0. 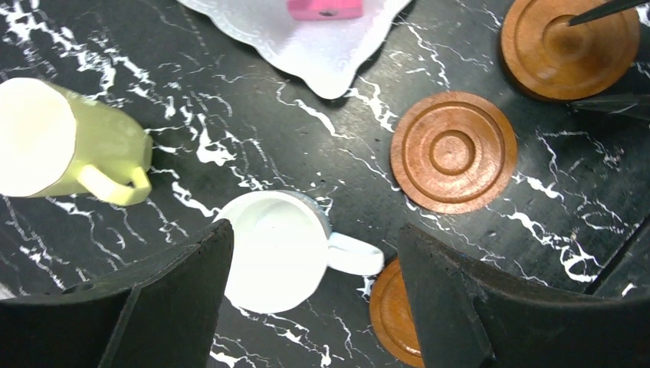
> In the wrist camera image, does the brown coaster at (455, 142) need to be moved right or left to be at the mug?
left
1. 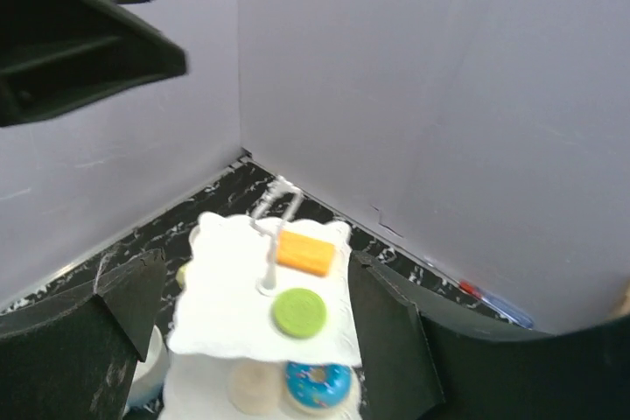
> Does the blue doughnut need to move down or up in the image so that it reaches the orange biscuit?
up
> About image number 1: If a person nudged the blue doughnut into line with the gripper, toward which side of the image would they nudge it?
left
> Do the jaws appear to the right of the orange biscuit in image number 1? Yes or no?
no
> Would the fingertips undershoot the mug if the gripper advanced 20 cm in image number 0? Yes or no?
no
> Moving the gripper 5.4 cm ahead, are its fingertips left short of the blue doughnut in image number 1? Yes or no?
no
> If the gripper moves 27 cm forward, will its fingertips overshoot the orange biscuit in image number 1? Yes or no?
yes
